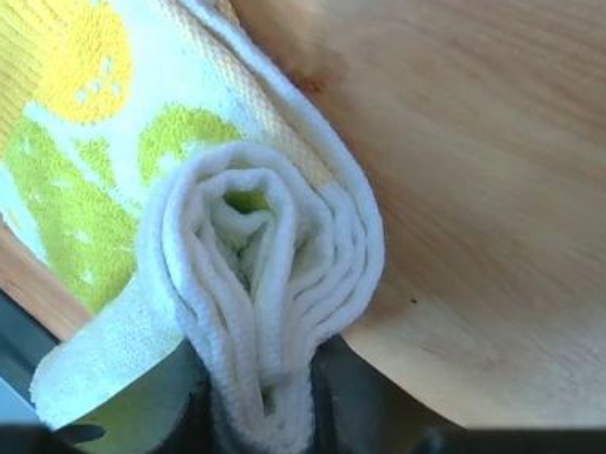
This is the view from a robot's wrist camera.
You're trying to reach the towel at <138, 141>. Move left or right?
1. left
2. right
1
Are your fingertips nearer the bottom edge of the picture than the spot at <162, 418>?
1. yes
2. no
2
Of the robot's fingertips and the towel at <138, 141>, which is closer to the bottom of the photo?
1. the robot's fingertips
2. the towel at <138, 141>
1
